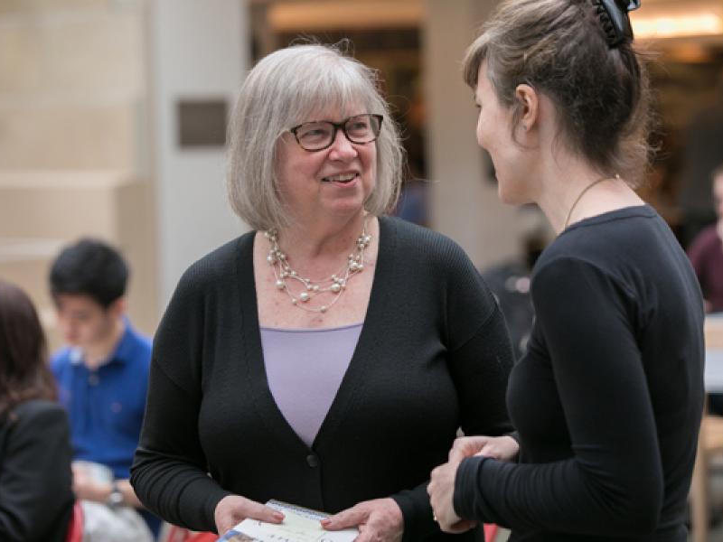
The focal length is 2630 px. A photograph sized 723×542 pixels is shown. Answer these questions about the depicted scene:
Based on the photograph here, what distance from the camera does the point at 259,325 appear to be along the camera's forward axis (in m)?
5.03

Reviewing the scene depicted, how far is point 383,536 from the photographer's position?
468cm

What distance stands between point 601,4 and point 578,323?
0.56m

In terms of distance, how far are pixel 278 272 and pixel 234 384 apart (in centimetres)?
31

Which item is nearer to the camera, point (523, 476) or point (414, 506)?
point (523, 476)

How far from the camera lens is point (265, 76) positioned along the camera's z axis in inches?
198

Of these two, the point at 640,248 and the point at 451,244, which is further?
the point at 451,244

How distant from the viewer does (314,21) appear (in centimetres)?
2641

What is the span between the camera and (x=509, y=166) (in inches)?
157

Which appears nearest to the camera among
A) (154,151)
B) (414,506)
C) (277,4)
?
(414,506)

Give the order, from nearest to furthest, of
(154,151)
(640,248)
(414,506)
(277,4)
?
1. (640,248)
2. (414,506)
3. (154,151)
4. (277,4)

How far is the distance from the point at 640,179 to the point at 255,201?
3.99ft

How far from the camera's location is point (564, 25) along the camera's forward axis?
3855mm

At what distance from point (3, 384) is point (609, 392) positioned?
3.35 m

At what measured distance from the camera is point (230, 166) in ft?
17.3

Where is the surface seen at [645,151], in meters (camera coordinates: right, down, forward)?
(0.44, -0.18, 4.03)

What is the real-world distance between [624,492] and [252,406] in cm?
139

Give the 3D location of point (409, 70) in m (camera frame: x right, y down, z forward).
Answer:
(0.53, -2.18, 28.59)

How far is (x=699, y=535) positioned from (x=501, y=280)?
2537 millimetres

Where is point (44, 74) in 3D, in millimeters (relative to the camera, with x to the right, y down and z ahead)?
(-1947, -1208, 16178)

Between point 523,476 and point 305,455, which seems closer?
point 523,476

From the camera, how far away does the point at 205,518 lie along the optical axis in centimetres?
495

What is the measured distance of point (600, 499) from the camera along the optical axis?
3.64m
